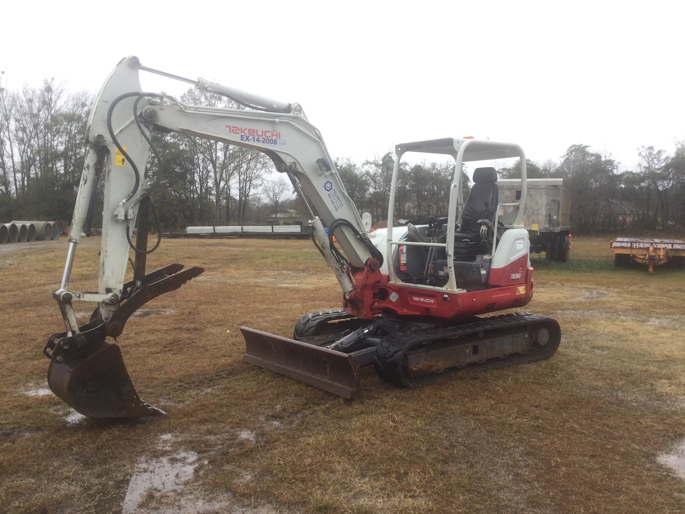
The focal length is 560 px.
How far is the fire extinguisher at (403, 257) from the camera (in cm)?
656.4
